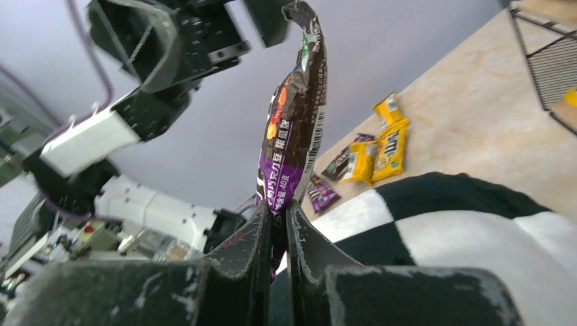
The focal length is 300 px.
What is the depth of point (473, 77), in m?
0.557
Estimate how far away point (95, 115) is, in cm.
38.7
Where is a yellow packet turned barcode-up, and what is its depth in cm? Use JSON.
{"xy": [363, 149], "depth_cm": 59.9}
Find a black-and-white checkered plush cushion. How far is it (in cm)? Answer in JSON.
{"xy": [435, 219], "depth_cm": 23.8}
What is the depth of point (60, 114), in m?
0.715
